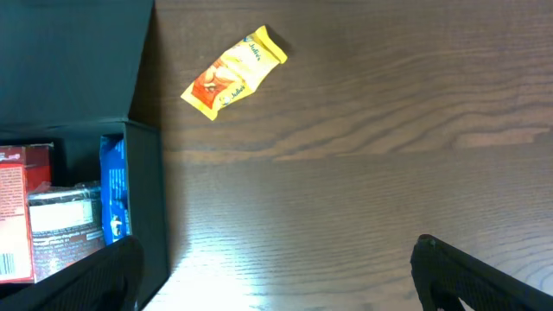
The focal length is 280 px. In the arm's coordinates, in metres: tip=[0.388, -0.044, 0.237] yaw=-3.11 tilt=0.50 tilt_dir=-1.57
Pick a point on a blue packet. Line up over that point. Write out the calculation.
Blue packet: pixel (116, 225)
Spot straight below the gripper: (271, 196)
Gap right in the picture ≈ -0.163 m
Gap up in the picture ≈ -0.028 m
Picture right, in the arm's axes = (cos(yaw), sin(yaw)) = (cos(-3.11), sin(-3.11)) = (-1.000, -0.032)
Picture up, in the arm's axes = (-sin(yaw), cos(yaw)) = (0.032, -1.000)
Move = gap right × picture right + gap up × picture up = -0.163 × (-1.000, -0.032) + (-0.028) × (0.032, -1.000) = (0.162, 0.033) m
New position = tip + move = (0.388, -0.044) + (0.162, 0.033) = (0.550, -0.011) m
Distance to move = √(0.162² + 0.033²) = 0.165 m
Lined up before the move (within 0.02 m)? 0.165 ≥ 0.02, so no
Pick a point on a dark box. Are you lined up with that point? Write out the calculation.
Dark box: pixel (72, 40)
Spot straight below the gripper: (271, 196)
Gap right in the picture ≈ -0.228 m
Gap up in the picture ≈ 0.177 m
Picture right, in the arm's axes = (cos(yaw), sin(yaw)) = (cos(-3.11), sin(-3.11)) = (-1.000, -0.032)
Picture up, in the arm's axes = (-sin(yaw), cos(yaw)) = (0.032, -1.000)
Move = gap right × picture right + gap up × picture up = -0.228 × (-1.000, -0.032) + 0.177 × (0.032, -1.000) = (0.234, -0.170) m
New position = tip + move = (0.388, -0.044) + (0.234, -0.170) = (0.622, -0.214) m
Distance to move = √(0.234² + (-0.170)²) = 0.289 m
Lined up (within 0.02 m)? 0.289 ≥ 0.02, so no
